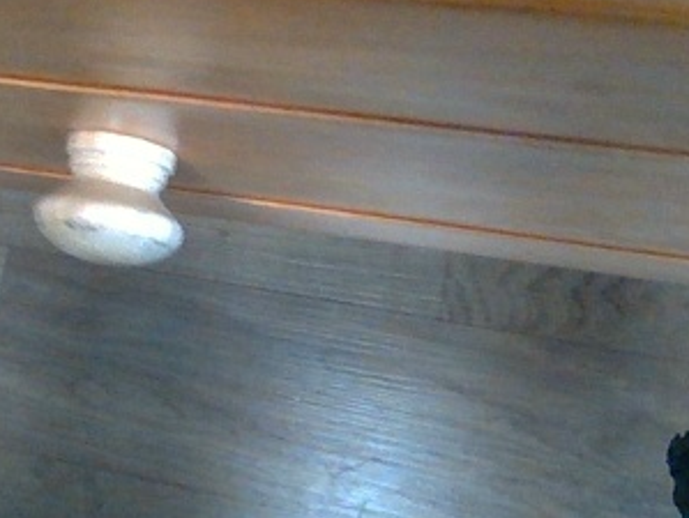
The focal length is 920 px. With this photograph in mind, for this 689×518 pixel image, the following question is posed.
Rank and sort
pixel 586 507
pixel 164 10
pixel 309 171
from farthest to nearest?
pixel 586 507, pixel 309 171, pixel 164 10

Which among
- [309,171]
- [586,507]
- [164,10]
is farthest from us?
[586,507]

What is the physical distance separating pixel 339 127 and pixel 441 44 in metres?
0.033

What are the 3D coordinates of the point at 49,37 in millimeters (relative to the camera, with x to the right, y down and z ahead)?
(-35, -26, 105)

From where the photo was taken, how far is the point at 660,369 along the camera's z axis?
46.7 cm

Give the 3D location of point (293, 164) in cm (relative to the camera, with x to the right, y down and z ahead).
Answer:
(-0.8, -1.5, 14.8)

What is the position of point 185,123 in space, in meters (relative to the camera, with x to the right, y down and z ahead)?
(-0.023, -0.020, 0.133)

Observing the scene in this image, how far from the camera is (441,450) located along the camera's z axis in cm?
46.7

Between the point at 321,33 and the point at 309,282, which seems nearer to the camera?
the point at 321,33

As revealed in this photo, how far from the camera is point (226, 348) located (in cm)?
48.0

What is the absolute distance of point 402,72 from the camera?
102 mm

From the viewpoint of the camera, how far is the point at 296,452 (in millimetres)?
470

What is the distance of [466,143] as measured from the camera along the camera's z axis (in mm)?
124

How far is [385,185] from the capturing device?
15.4cm

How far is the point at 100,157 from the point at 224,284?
343 millimetres

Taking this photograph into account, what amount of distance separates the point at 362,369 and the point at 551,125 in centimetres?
37.1

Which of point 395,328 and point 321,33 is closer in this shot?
point 321,33

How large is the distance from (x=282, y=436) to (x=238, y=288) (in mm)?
80

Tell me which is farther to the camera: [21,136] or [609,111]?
[21,136]

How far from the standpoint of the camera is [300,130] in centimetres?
12.8

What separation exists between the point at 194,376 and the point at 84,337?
0.214ft

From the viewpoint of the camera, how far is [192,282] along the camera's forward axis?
0.487 metres

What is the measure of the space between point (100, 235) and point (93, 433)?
360mm
